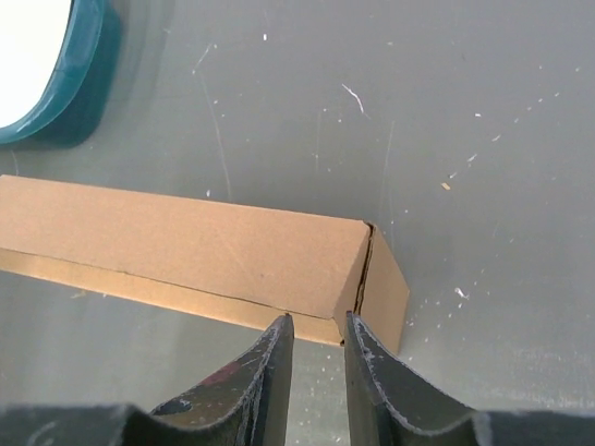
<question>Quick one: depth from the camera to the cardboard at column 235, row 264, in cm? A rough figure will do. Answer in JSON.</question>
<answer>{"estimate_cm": 20}</answer>
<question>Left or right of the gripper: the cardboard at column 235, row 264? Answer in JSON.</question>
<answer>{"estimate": "left"}</answer>
